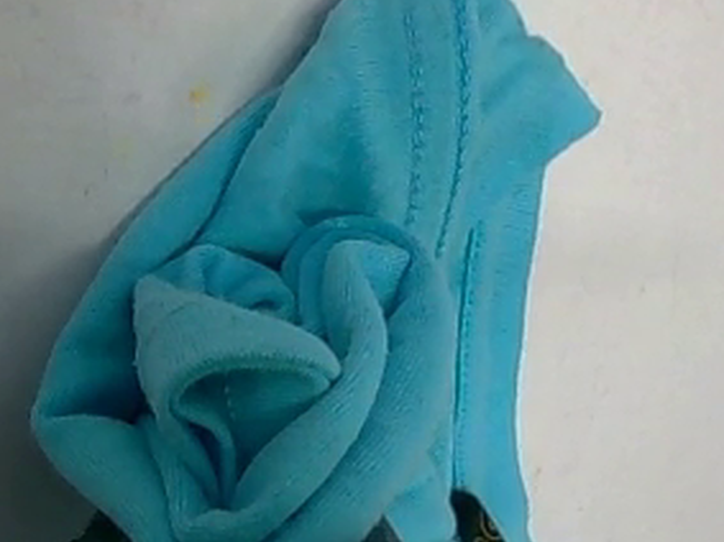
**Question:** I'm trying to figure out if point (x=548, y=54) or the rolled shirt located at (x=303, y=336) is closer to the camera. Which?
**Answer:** rolled shirt located at (x=303, y=336)

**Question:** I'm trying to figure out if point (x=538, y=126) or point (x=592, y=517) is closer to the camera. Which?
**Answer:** point (x=538, y=126)

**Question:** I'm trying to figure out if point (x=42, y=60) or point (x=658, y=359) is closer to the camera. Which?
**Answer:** point (x=42, y=60)

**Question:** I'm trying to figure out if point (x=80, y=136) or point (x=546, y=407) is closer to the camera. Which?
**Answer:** point (x=80, y=136)

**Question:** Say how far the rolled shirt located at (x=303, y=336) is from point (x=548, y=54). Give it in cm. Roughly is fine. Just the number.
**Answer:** 8

